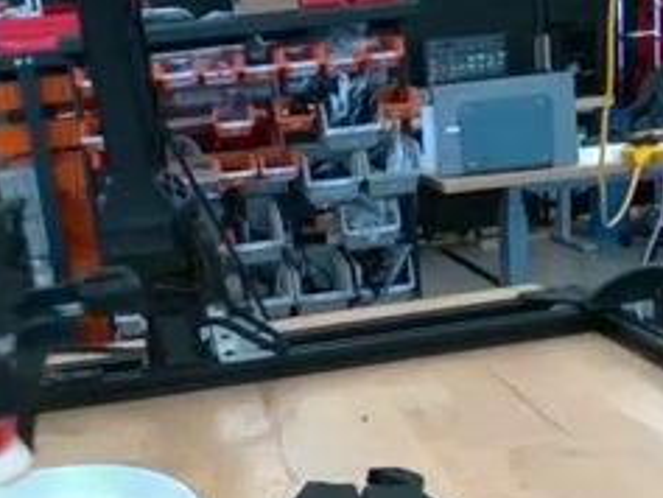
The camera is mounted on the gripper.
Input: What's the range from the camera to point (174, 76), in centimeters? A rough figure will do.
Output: approx. 206 centimeters
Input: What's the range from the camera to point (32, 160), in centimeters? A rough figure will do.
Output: approx. 225 centimeters
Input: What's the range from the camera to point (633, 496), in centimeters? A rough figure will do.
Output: approx. 50 centimeters
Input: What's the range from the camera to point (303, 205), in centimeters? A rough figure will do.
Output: approx. 217 centimeters
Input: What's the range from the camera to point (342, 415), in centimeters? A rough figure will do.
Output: approx. 65 centimeters
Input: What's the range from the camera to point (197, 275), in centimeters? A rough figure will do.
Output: approx. 73 centimeters
